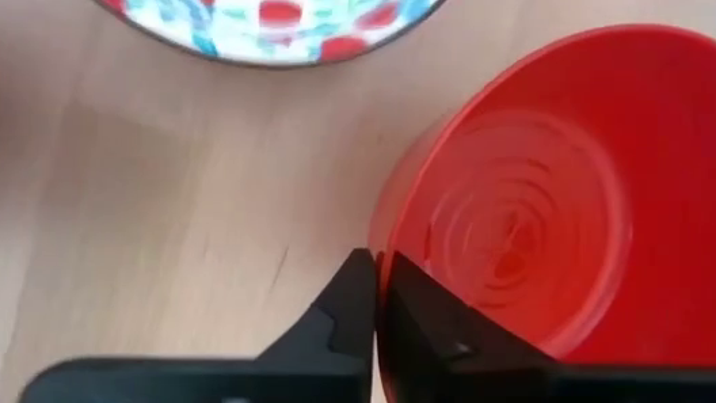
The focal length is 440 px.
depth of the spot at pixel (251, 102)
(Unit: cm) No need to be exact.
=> 15
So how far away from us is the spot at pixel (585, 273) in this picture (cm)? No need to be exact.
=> 16
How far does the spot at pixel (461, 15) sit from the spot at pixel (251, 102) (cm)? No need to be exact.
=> 9
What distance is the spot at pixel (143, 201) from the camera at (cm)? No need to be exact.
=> 15
